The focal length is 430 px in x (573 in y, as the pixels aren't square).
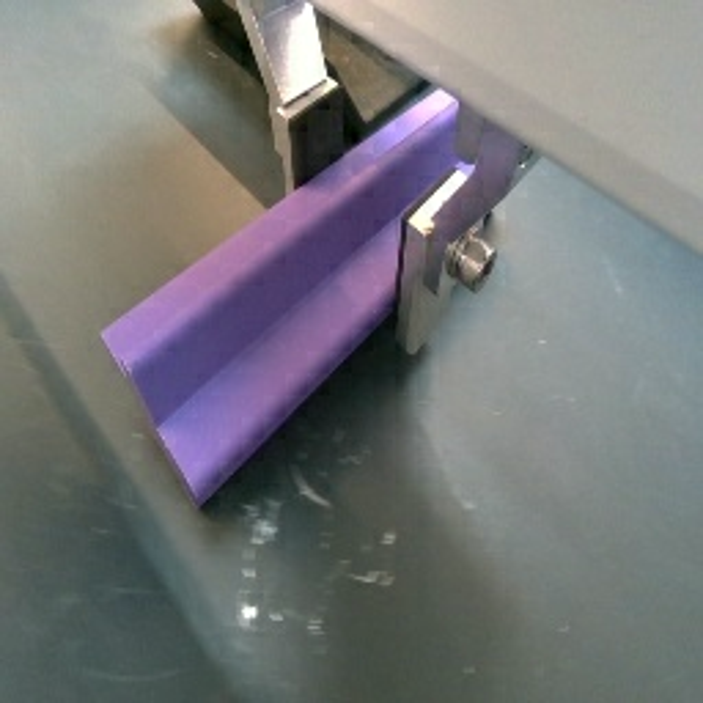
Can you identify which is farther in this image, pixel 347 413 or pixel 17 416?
pixel 347 413

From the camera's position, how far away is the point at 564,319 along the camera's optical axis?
0.161m

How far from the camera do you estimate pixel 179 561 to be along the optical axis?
11.3 centimetres

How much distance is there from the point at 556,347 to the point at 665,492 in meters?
0.047

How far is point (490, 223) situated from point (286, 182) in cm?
8.7

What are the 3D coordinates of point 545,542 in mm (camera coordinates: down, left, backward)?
(42, -59, -124)

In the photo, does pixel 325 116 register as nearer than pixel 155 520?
No

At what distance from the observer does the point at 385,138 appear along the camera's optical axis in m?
0.162

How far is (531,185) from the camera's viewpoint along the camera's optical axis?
19.5 cm

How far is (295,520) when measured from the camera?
121 millimetres

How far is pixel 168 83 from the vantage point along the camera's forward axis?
20.5cm

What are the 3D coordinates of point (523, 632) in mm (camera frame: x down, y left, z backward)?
(56, -48, -113)

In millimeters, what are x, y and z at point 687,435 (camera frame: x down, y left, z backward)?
(21, -116, -143)

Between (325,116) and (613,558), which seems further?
(325,116)

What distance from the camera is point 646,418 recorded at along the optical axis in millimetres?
145

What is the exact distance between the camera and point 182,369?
12.1 cm

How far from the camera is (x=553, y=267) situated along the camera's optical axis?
173mm

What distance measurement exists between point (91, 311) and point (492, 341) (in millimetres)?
140

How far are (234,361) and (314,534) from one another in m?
0.046

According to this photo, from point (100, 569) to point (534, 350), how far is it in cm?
14.1

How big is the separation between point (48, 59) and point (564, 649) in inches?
10.91
